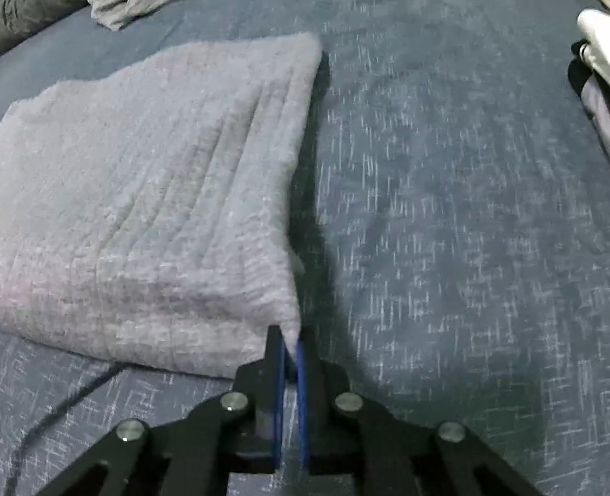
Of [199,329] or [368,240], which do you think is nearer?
[199,329]

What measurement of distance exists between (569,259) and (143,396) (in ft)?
0.92

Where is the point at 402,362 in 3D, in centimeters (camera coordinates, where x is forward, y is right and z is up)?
(16.0, 5.1, -5.9)

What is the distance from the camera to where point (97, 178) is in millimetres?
229

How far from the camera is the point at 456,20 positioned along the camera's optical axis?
0.33 m

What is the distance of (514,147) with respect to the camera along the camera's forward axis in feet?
0.71

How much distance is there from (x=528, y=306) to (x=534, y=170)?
0.11 m

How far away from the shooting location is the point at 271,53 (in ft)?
0.88

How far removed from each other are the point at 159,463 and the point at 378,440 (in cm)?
5.1

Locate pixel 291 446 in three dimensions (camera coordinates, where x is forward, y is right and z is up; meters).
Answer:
(0.142, -0.006, -0.098)

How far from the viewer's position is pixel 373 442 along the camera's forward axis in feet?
0.21

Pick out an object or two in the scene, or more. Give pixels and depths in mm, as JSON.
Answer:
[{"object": "bedspread", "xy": [452, 204], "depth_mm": 203}]

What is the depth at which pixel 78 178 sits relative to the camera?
0.23 meters

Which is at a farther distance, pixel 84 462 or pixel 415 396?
pixel 415 396

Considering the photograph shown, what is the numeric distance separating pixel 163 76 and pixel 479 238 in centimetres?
32.3

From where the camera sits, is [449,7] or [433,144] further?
[449,7]

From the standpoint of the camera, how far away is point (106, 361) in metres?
0.17

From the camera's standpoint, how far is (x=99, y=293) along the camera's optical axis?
16.2 centimetres
